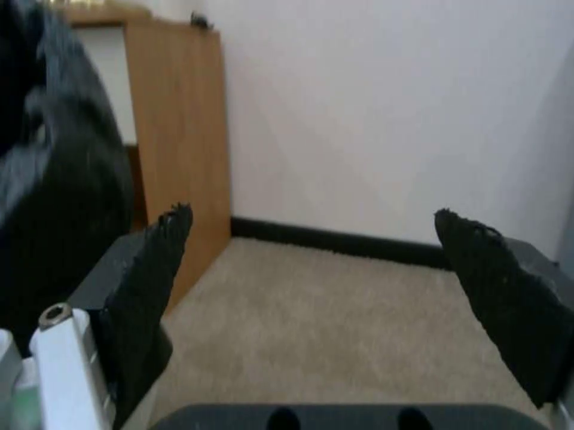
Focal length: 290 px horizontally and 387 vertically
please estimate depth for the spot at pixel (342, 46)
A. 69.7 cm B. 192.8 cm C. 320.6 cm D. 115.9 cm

A.

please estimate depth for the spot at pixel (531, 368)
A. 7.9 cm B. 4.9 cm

A.

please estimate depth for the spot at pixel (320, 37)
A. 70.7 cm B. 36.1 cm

A.

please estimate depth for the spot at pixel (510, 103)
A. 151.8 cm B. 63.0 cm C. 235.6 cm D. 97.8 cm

B.

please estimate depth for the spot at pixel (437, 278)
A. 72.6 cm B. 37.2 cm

A.

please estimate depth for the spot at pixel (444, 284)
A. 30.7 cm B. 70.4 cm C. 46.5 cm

B.

